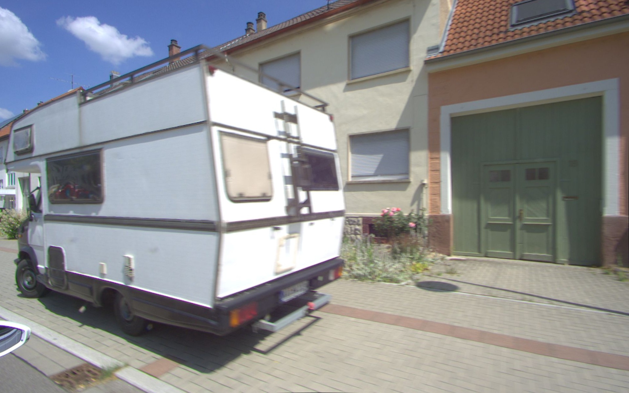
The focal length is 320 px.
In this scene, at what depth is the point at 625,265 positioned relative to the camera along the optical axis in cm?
621

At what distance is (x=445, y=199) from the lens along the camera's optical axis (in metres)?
8.12

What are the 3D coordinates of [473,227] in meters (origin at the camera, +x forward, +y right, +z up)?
(7.95, 3.93, -0.59)

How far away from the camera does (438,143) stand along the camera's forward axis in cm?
819

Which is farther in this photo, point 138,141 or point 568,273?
point 568,273

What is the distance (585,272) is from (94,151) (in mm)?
8409

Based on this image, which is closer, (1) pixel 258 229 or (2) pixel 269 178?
(1) pixel 258 229

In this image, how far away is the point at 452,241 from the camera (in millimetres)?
7989

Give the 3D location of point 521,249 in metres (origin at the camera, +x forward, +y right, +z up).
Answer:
(7.41, 4.76, -1.04)

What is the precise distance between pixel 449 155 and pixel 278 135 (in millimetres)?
6093

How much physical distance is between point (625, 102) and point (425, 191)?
414 centimetres

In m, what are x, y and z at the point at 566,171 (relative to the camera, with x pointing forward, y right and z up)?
(6.94, 5.42, 0.65)

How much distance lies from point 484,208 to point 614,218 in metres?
2.33

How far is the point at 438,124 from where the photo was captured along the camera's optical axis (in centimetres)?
820

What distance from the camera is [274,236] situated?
307 centimetres

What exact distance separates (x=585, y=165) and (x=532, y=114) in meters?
1.49

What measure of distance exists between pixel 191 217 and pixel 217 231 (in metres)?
0.33

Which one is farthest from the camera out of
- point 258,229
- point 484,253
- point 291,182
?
point 484,253

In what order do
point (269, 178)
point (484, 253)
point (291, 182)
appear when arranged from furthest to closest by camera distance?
point (484, 253)
point (291, 182)
point (269, 178)

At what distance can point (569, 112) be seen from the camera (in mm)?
6901

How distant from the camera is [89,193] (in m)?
4.48

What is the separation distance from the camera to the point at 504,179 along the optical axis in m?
7.60

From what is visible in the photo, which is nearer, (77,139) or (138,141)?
(138,141)
